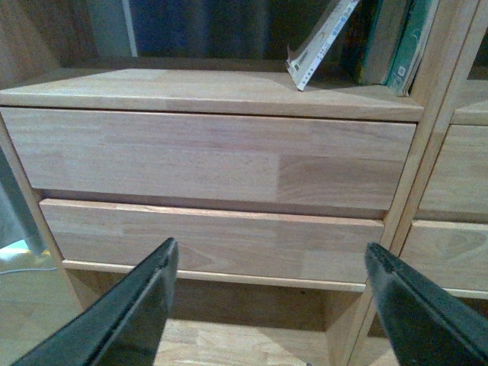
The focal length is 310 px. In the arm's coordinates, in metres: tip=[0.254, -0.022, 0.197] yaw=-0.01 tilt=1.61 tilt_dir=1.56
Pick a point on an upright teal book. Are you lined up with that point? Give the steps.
Upright teal book: pixel (412, 42)
Spot straight below the gripper: (262, 336)
Gap right in the picture: about 0.204 m
Gap up in the picture: about 0.341 m
Picture right, in the arm's axes = (cos(yaw), sin(yaw)) = (cos(-0.01), sin(-0.01)) = (1.000, -0.010)
Picture up, in the arm's axes = (-sin(yaw), cos(yaw)) = (0.010, 1.000)
Move = gap right * picture right + gap up * picture up = 0.204 * (1.000, -0.010) + 0.341 * (0.010, 1.000) = (0.207, 0.339) m
Target = tip + move = (0.254, -0.022) + (0.207, 0.339) = (0.461, 0.317) m
Distance to move = sqrt(0.207^2 + 0.339^2) = 0.397 m
Lined up (within 0.02 m)? 0.397 >= 0.02, so no
